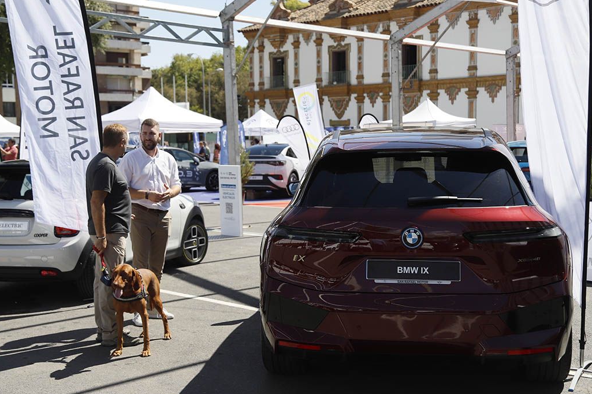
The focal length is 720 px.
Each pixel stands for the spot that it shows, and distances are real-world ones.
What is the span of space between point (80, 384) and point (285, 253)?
1850 millimetres

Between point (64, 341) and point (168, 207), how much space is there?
160 cm

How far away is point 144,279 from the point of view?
582cm

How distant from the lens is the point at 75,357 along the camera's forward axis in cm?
564

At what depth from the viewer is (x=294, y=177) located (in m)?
21.9

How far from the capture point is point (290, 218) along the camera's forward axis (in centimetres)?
433

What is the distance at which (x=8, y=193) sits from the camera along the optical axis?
740cm

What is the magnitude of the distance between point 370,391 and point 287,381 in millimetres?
581

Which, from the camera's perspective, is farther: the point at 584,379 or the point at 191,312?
the point at 191,312

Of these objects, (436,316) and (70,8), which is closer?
(436,316)

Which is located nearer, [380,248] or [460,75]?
[380,248]

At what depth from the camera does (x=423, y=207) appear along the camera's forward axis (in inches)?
165

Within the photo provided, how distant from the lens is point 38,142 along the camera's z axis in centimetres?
645

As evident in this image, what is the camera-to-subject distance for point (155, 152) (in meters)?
6.99

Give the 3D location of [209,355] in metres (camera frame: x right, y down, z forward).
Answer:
(-0.67, 1.23, 5.55)

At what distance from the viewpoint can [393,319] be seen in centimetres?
400

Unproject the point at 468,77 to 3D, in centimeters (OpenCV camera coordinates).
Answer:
(1148, -795, 4790)

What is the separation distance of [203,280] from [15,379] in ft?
12.4

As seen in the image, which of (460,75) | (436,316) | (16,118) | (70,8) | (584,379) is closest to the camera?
(436,316)

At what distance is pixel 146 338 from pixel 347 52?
162 feet

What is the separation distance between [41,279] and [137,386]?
284cm

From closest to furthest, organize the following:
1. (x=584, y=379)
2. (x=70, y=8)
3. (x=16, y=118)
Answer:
(x=584, y=379)
(x=70, y=8)
(x=16, y=118)

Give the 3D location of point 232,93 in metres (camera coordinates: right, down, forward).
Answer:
(-1.17, -1.89, 13.17)
